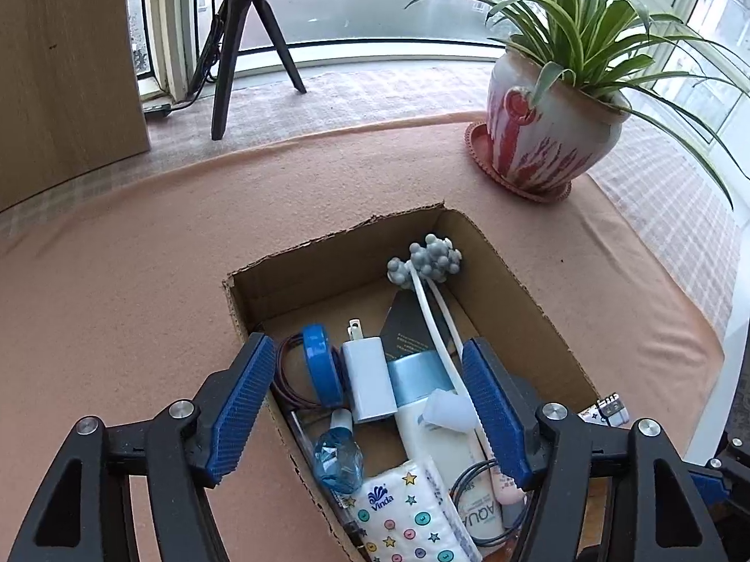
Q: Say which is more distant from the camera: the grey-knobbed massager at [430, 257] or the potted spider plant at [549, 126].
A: The potted spider plant is more distant.
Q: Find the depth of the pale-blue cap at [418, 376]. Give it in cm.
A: Looks like 20 cm.
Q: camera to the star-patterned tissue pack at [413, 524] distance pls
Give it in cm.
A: The camera is 13 cm from the star-patterned tissue pack at [413, 524].
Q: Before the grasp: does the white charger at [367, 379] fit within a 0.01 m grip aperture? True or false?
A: False.
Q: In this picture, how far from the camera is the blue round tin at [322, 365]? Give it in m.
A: 0.18 m.
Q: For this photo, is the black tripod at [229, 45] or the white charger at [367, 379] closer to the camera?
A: Looks like the white charger.
